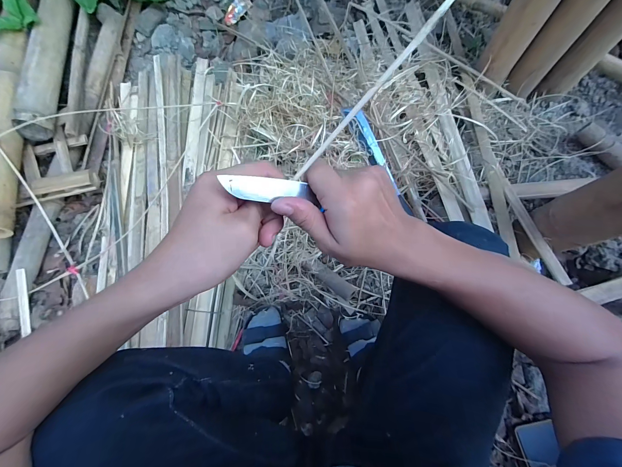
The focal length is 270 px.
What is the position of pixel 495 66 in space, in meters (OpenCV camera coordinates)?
(0.469, -0.424, 0.688)

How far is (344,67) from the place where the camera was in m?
0.77

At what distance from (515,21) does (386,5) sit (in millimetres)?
499

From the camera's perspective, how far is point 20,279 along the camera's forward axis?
615 mm

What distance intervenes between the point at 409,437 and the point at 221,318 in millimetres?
466

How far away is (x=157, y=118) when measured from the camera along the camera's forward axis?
0.74 m

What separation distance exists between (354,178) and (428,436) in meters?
0.34

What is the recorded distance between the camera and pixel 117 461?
0.24m

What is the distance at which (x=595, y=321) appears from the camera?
0.839 ft

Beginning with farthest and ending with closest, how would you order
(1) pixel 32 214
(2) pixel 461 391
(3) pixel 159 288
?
(1) pixel 32 214
(2) pixel 461 391
(3) pixel 159 288

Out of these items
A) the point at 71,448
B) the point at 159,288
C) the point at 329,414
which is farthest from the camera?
the point at 329,414

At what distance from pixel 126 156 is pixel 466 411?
91.1cm

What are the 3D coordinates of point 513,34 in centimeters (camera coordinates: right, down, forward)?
(46.0, -45.2, 61.4)

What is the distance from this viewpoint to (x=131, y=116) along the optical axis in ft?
2.50

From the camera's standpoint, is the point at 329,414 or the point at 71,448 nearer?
the point at 71,448

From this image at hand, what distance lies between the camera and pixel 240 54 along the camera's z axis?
89.9cm

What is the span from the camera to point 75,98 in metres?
0.74

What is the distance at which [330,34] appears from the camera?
2.892 ft

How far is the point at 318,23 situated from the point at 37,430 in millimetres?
1105

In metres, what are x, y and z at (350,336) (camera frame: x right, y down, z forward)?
(0.091, 0.237, 0.624)

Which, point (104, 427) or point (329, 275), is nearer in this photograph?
point (104, 427)

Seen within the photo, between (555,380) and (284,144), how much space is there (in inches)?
26.31

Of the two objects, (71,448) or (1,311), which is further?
(1,311)
